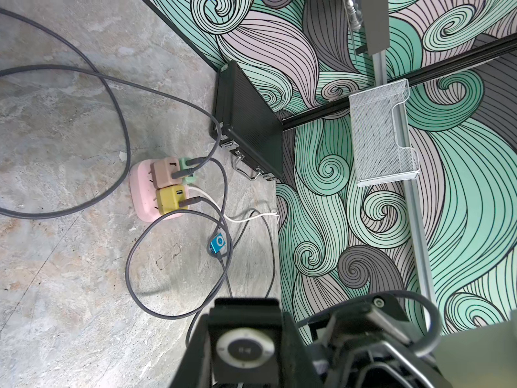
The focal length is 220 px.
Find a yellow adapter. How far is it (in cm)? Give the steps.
Pixel: (171, 194)
Opposite edges: (157, 203), (186, 194)
Size in the image = sqrt((186 - 157)**2 + (203 - 194)**2) = 30 px
Physical size ~ 5.0 cm
Distance = focal length * physical size / size in the image = 220 * 5.0 / 30 = 36.7 cm
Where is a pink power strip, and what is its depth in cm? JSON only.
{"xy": [143, 189], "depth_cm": 34.5}
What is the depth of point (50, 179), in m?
0.28
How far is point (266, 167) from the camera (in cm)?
65.6
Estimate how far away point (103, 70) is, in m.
0.35
